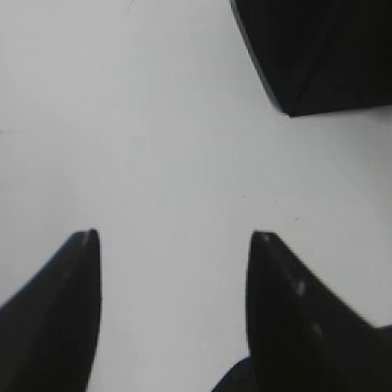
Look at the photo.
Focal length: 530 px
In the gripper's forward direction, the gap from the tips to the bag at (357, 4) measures 25.5 centimetres.
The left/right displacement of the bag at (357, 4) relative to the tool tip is 12.1 centimetres to the right.
